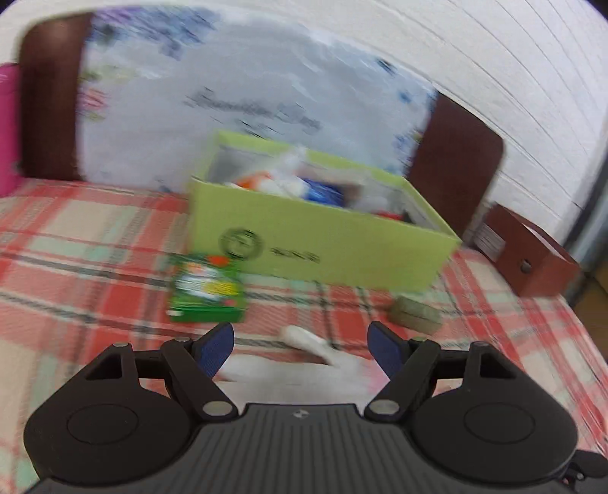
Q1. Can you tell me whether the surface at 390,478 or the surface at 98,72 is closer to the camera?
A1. surface at 390,478

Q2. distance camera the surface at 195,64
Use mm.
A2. 263

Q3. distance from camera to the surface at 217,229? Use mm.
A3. 233

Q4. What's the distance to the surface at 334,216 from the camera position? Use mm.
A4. 239

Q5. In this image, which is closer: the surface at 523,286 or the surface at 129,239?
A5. surface at 129,239

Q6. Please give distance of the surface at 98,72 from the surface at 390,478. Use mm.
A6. 429

